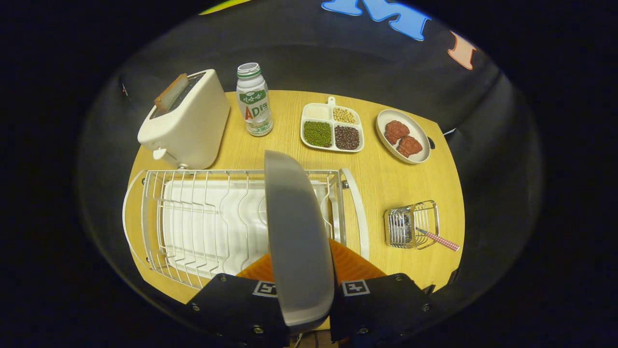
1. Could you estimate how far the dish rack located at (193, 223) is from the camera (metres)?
0.244
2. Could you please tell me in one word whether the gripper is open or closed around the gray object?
Closed.
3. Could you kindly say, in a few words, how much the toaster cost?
Sorry, the photo can't show that.
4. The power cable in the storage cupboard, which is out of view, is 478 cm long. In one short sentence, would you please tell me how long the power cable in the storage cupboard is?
The power cable in the storage cupboard is 478 cm long.
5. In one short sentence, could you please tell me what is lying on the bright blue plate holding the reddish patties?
The plate with the reddish patties is actually white, not bright blue.
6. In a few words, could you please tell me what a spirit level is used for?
Checking whether a surface is level.
